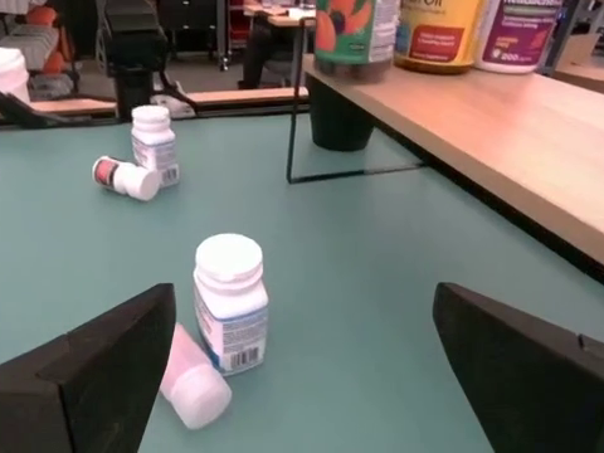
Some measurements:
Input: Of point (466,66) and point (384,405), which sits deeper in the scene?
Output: Point (466,66)
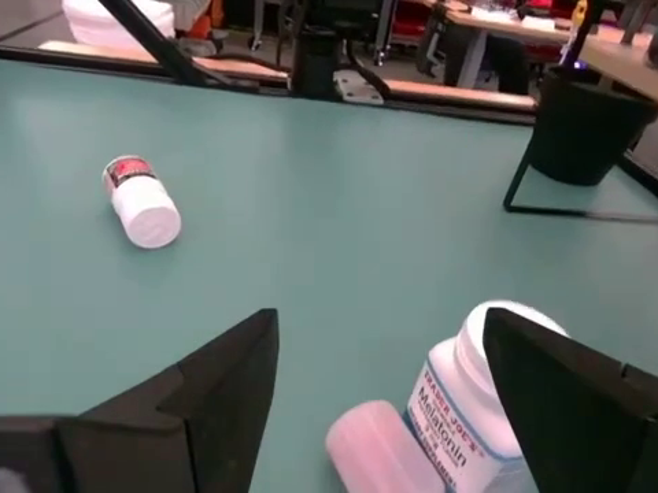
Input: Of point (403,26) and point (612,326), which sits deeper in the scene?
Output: Point (403,26)
